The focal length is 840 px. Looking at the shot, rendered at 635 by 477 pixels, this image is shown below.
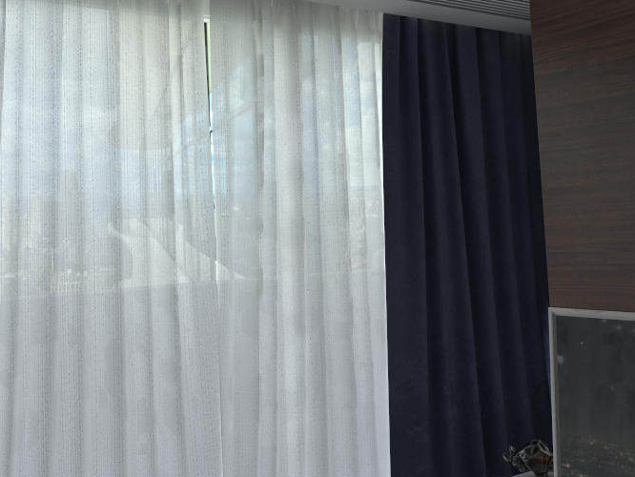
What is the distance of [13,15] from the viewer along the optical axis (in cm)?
308

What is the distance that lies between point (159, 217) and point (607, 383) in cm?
178

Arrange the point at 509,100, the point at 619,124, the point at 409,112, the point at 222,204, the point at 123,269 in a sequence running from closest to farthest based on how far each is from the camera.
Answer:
1. the point at 619,124
2. the point at 123,269
3. the point at 222,204
4. the point at 409,112
5. the point at 509,100

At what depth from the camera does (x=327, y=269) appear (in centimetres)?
394

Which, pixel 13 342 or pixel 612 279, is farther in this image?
pixel 13 342

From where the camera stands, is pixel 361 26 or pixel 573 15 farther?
pixel 361 26

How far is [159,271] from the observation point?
3423 mm

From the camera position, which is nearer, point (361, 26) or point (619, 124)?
point (619, 124)

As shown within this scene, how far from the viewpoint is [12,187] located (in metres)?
3.07

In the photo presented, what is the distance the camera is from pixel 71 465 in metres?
3.20

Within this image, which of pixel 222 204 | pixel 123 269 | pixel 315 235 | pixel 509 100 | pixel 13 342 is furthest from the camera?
pixel 509 100

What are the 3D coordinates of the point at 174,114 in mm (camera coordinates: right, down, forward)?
(-592, -515, 3459)

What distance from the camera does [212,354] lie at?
354cm

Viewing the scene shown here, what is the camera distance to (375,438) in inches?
159

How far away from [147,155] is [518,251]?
2.24 metres

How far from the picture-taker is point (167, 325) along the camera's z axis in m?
3.41

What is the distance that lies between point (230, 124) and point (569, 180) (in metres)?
1.46

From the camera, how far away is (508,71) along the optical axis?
4629 mm

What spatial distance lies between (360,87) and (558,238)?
1.49 meters

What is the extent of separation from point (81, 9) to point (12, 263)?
3.31 feet

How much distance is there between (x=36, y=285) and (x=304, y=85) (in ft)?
4.93

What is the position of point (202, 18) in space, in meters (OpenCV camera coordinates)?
(-0.50, -0.94, 3.55)

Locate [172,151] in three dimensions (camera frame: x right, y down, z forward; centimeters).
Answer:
(-59, -35, 339)
